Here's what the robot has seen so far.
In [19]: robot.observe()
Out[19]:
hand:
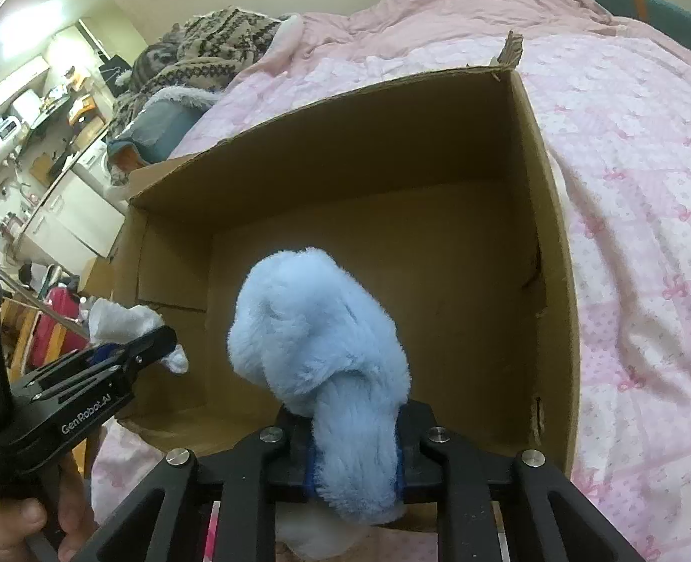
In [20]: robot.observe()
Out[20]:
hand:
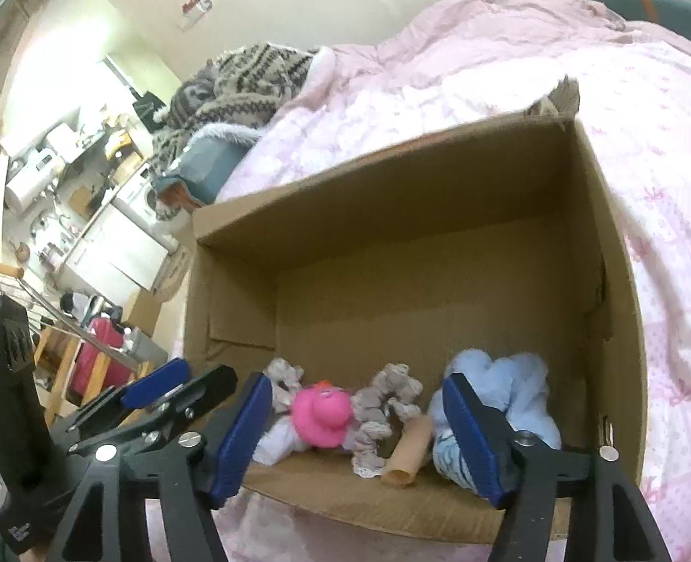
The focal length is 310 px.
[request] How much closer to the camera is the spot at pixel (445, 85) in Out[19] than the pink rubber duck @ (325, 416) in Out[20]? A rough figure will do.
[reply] 87 millimeters
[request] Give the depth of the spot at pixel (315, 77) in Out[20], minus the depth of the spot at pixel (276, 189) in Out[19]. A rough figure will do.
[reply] 586 millimeters
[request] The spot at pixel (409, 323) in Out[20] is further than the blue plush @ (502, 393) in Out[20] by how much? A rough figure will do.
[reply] 84 millimeters
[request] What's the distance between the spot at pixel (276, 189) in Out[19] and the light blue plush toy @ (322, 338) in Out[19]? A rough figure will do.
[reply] 165 millimeters
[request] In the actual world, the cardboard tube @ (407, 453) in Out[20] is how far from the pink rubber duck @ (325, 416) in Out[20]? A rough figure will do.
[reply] 65 millimeters
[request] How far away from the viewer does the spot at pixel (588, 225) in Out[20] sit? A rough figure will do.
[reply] 117 millimeters
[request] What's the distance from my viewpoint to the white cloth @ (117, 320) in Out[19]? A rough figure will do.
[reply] 151 millimeters
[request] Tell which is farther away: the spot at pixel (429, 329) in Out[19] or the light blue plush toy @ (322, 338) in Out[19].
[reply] The spot at pixel (429, 329) in Out[19]
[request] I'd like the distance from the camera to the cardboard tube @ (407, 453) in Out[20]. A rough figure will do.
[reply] 158 millimeters
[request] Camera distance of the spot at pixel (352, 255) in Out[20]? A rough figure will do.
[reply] 272 millimeters
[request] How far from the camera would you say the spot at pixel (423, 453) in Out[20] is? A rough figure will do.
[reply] 159 millimeters
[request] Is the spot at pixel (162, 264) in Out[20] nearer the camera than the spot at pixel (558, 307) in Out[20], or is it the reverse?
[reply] The spot at pixel (558, 307) in Out[20]
